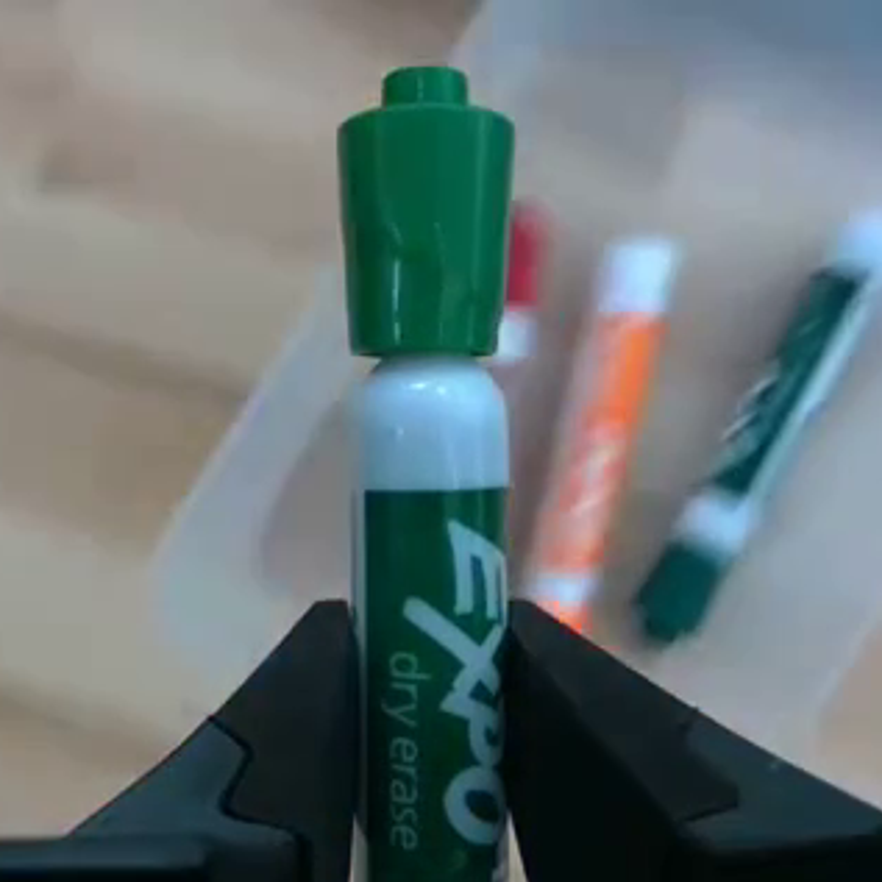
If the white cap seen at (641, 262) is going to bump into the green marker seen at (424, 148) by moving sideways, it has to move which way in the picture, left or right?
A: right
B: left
B
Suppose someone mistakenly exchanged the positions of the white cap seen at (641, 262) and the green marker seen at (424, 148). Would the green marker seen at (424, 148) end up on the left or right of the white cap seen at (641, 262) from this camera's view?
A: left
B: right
B
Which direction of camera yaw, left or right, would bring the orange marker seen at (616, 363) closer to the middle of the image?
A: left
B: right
B
